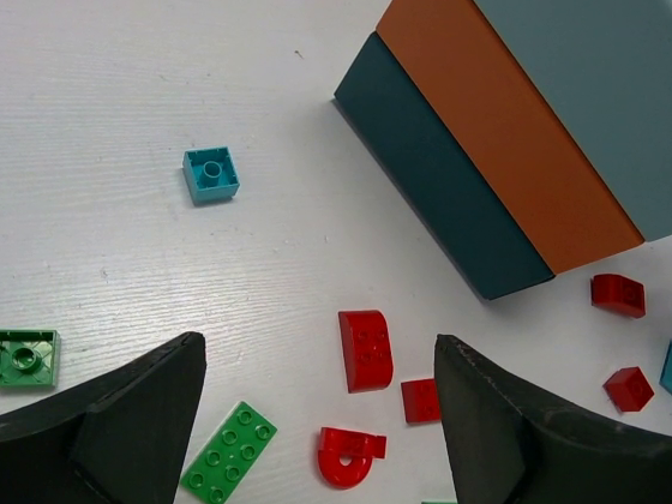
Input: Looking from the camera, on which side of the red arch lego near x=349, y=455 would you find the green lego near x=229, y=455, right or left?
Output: left
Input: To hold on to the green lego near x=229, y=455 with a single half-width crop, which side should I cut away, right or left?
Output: right
